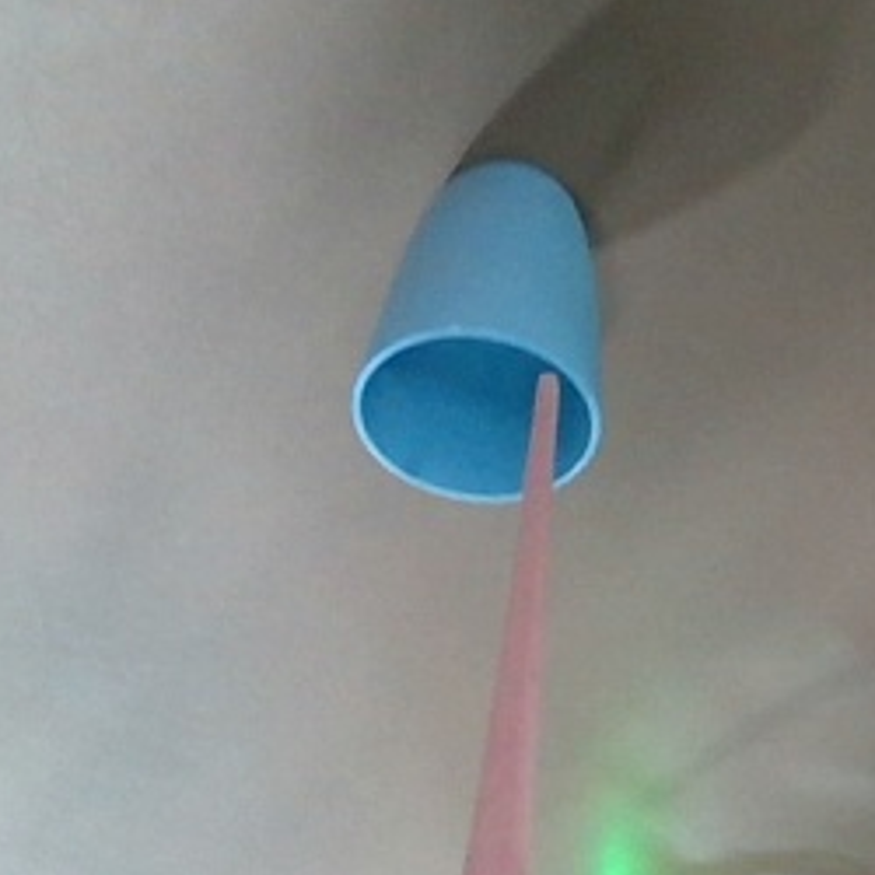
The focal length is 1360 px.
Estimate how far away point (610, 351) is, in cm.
54.0
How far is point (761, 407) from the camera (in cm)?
55.9
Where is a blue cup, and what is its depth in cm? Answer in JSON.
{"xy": [491, 302], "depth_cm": 39.8}
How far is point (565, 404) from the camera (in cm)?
41.6
